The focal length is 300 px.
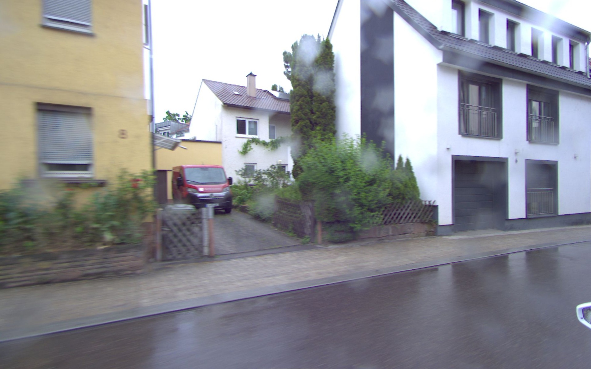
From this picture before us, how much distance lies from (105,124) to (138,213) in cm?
173

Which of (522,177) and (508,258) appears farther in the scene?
(522,177)

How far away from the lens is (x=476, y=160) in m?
11.3

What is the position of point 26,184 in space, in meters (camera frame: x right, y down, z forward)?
(-4.64, -0.04, 5.17)

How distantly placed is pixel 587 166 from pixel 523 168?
16.9 feet

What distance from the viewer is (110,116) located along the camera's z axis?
226 inches

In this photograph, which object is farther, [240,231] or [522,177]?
[522,177]

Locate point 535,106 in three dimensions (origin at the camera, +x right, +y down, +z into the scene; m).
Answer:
(10.02, -3.25, 12.76)

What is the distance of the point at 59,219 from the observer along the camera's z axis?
5128 millimetres

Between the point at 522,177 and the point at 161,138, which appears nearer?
the point at 161,138

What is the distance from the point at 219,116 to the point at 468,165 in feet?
50.1

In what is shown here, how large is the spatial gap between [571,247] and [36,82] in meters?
19.1

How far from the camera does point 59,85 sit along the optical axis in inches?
216

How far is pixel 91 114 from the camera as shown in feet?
18.5

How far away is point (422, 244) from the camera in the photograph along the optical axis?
8062 mm

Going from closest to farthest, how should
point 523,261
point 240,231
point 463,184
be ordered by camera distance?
point 240,231
point 463,184
point 523,261

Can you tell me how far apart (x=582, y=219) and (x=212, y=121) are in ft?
70.9

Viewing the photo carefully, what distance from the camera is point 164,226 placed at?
624cm

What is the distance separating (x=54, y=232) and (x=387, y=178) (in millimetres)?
7927

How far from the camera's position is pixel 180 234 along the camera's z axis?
6.49m

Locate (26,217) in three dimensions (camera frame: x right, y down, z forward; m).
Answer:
(-4.35, 0.47, 4.86)

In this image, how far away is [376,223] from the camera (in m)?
8.90

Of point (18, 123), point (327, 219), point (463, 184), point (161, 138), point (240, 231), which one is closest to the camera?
point (18, 123)
